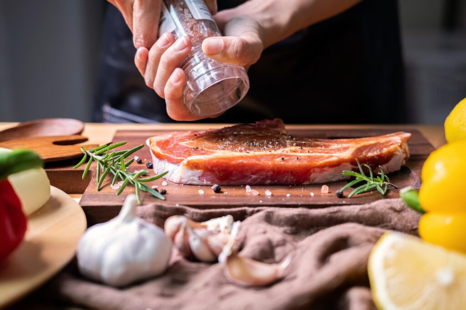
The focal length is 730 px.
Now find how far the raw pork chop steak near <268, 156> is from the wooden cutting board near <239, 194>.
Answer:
It comes to 0.046 metres.
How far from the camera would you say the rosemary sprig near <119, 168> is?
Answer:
Depth: 0.613 metres.
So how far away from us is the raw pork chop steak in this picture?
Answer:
Somewhere near 0.602 metres.
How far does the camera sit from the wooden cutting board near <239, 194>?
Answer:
About 0.577 metres.
